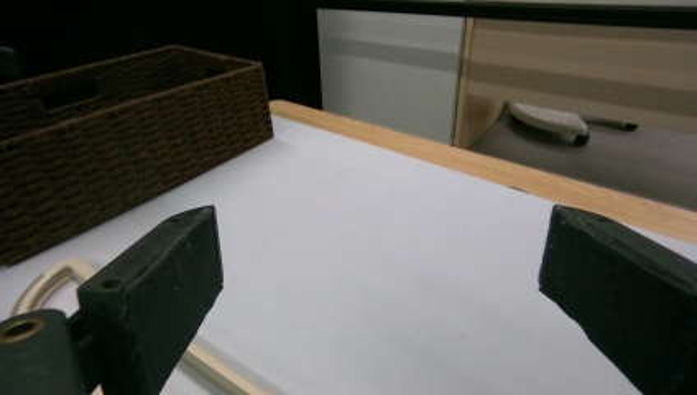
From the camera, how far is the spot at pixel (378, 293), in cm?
31.6 cm.
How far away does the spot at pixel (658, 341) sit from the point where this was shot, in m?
0.066 m.
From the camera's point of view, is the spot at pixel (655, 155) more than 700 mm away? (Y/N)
Y.
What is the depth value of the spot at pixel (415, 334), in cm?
28.0 cm.
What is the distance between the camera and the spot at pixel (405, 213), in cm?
40.7 cm.
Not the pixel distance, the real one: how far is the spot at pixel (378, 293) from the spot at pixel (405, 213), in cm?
12.0 cm.
